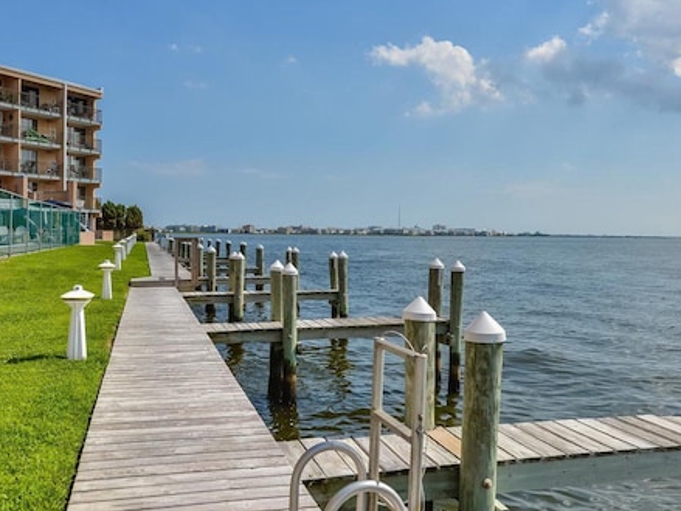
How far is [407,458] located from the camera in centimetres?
544

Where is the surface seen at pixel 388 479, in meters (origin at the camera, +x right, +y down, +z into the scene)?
(0.38, 1.80, 5.18)

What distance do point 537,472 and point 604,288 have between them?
39.9 m

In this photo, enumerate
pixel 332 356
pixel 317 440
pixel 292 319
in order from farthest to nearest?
pixel 332 356 → pixel 292 319 → pixel 317 440

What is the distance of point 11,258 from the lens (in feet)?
71.0

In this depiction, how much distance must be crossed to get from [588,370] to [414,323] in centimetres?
1229

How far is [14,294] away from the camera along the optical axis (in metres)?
14.8

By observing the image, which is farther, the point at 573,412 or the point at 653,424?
the point at 573,412

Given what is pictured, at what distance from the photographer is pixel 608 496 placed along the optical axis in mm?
8105

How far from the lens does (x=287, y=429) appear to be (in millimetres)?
10773

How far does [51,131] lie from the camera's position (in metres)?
52.1

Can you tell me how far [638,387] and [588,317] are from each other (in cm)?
1257

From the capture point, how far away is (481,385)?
16.7 feet

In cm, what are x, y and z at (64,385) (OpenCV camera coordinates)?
(-307, 145, 697)

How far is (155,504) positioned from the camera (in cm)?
418

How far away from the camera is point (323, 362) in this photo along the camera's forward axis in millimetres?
16149

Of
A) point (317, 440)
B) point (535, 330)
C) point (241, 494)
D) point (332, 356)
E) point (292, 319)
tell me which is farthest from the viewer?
point (535, 330)

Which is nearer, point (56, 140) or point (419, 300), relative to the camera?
point (419, 300)

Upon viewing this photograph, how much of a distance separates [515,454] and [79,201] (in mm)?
56402

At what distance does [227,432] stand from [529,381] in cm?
1089

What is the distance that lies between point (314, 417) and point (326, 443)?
26.5 ft

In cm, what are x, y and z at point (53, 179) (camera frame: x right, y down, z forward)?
(-2339, -619, 5113)
